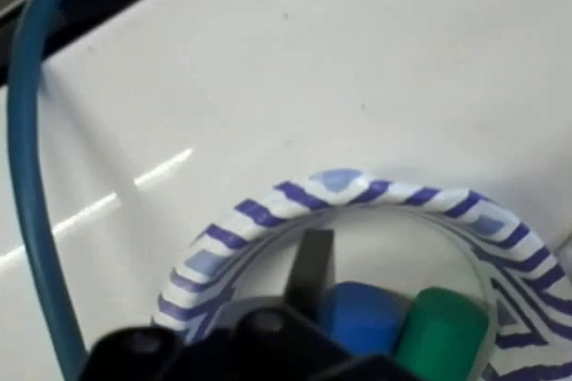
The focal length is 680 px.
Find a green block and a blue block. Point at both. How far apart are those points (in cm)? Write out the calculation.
Green block: at (443, 332), depth ≈ 24.9 cm
Blue block: at (360, 312), depth ≈ 24.9 cm
Offset across the image ≈ 3.1 cm
Depth offset = 24.9 - 24.9 = 0.0 cm
Distance = √(offset across the image² + depth offset²) = √(3.1² + 0.0²) = 3.1 cm
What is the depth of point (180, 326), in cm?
22.6
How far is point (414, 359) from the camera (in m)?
0.25
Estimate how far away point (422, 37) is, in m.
0.23
